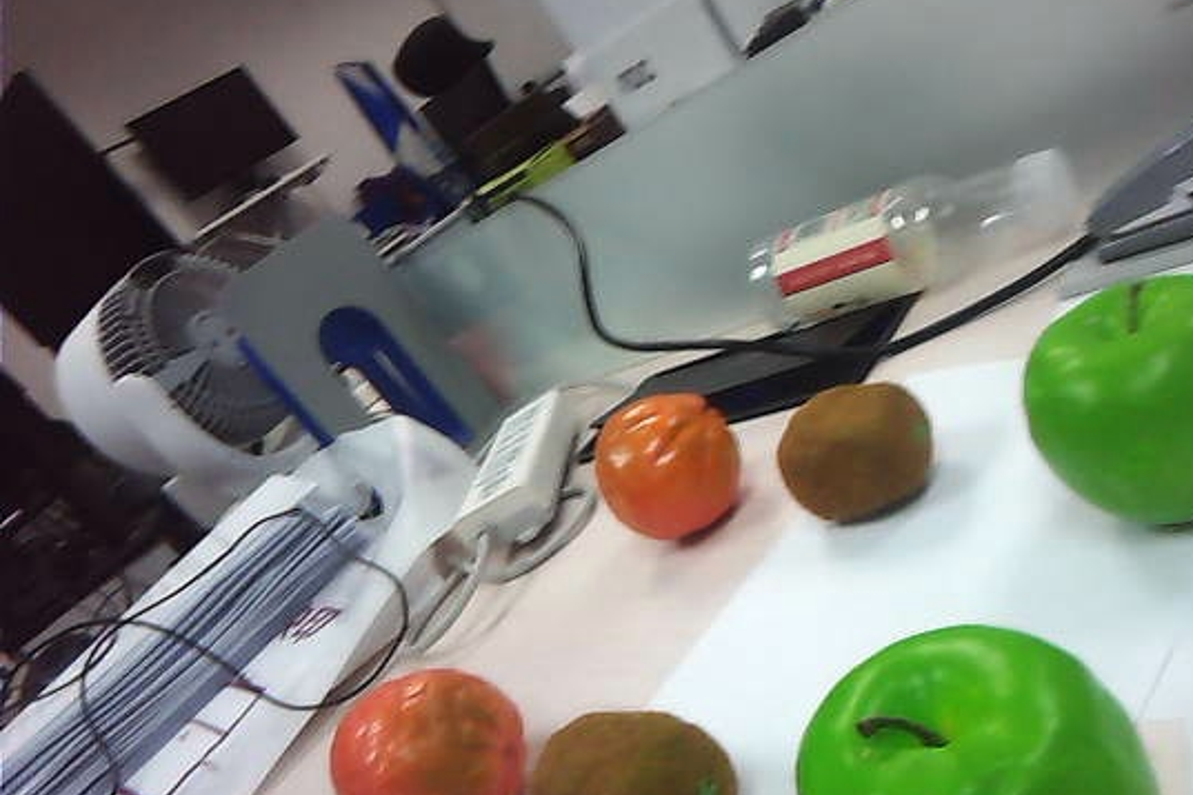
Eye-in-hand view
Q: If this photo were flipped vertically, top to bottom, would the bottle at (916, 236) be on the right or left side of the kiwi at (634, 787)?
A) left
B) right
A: B
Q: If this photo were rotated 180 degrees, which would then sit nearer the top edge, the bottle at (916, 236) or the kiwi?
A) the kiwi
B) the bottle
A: A
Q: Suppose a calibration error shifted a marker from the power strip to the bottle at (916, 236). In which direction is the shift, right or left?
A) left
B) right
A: B
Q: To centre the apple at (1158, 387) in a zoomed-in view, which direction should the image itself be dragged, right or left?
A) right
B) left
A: B
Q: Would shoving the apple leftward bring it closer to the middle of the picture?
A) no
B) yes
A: B
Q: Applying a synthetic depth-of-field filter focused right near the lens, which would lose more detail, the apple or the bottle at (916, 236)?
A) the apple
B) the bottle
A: B
